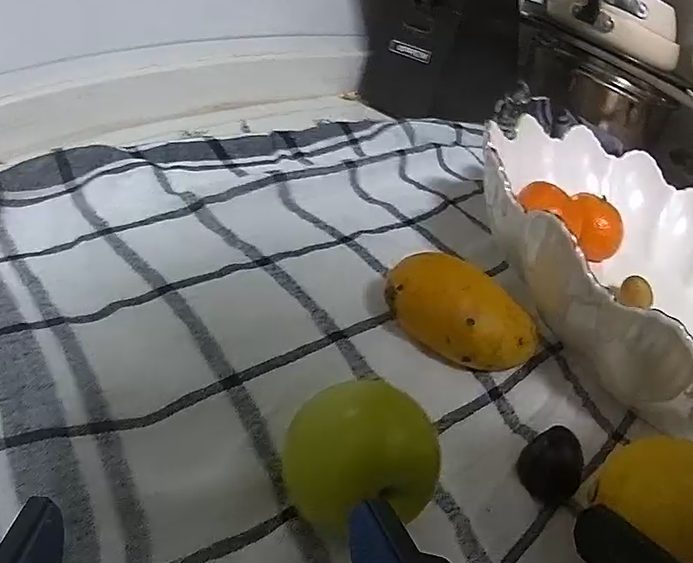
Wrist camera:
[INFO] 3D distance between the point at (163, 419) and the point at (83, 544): 2.2 inches.
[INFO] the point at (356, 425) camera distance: 5.6 inches.
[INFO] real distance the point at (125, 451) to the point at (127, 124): 11.8 inches.
